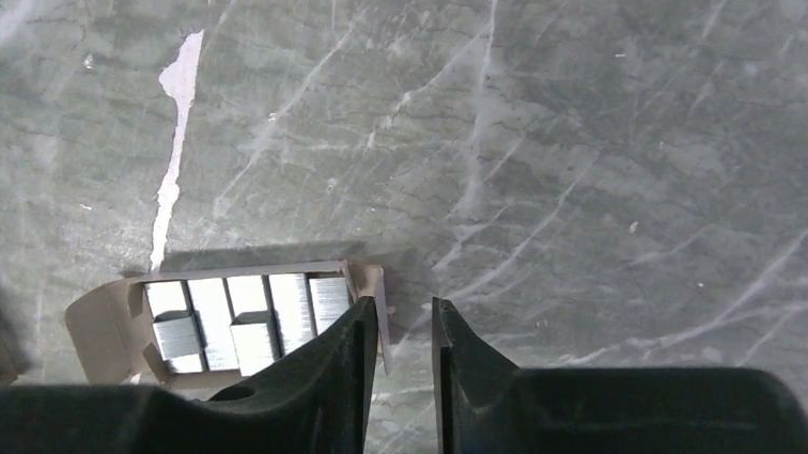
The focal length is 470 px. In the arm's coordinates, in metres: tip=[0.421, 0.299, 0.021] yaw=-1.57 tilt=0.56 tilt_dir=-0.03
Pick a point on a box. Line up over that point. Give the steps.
Box: at (106, 317)
Where the gripper would land: (405, 293)
Gap right in the image ≈ -0.101 m
Gap up in the image ≈ -0.005 m
Image right, in the arm's axes = (cos(yaw), sin(yaw)) = (cos(-1.57), sin(-1.57)) = (0.001, -1.000)
Image up, in the arm's axes = (-sin(yaw), cos(yaw)) = (1.000, 0.001)
Move = gap right × image right + gap up × image up = -0.101 × (0.001, -1.000) + (-0.005) × (1.000, 0.001) = (-0.005, 0.101) m
Goal = tip + move = (0.421, 0.299) + (-0.005, 0.101) = (0.416, 0.400) m
Length of the move = √((-0.005)² + 0.101²) = 0.101 m
Lined up before moving (within 0.02 m)? 0.101 ≥ 0.02, so no
